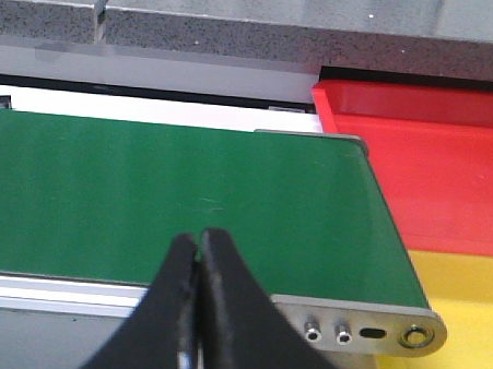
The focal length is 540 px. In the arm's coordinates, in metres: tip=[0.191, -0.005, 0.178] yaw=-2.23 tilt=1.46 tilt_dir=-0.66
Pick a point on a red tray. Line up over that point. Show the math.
Red tray: pixel (459, 158)
Going straight down, the gripper lands: below the picture
Error right in the picture ≈ 0.237 m
Error up in the picture ≈ 0.342 m
Picture right, in the arm's axes = (cos(yaw), sin(yaw)) = (cos(-2.23), sin(-2.23)) = (-0.612, -0.790)
Picture up, in the arm's axes = (-sin(yaw), cos(yaw)) = (0.790, -0.612)
Move = error right · picture right + error up · picture up = 0.237 · (-0.612, -0.790) + 0.342 · (0.790, -0.612) = (0.125, -0.397) m
New position = tip + move = (0.191, -0.005) + (0.125, -0.397) = (0.316, -0.402) m
Length of the move = √(0.125² + (-0.397)²) = 0.416 m
Lined up before moving (within 0.02 m)? 0.416 ≥ 0.02, so no
